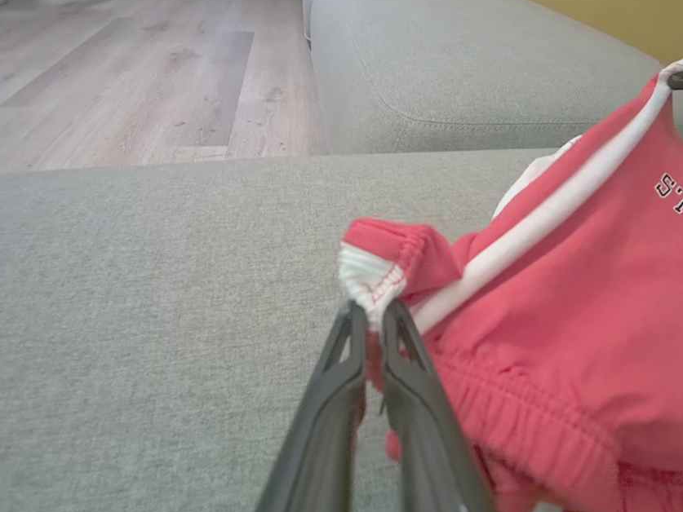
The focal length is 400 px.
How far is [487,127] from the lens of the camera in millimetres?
455

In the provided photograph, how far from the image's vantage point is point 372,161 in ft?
0.97

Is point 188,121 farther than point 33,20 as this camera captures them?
No

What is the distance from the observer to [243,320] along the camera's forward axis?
0.550 ft

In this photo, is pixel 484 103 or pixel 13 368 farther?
pixel 484 103

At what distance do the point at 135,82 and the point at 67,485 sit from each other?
160.3cm

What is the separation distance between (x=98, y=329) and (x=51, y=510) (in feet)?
0.23

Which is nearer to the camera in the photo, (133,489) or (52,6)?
(133,489)

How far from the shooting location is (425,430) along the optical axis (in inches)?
2.54

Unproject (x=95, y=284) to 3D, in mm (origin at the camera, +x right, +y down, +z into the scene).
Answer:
(-112, 13, 188)

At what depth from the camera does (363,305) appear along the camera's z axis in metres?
0.09

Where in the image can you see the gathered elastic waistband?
(527, 433)

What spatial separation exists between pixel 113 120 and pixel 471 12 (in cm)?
101.9

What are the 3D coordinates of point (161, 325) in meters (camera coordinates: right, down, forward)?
(-0.073, 0.029, 0.167)

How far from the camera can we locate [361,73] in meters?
0.59

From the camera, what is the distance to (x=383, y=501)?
11.4cm

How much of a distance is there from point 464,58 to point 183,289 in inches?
20.21

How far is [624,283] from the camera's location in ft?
0.48
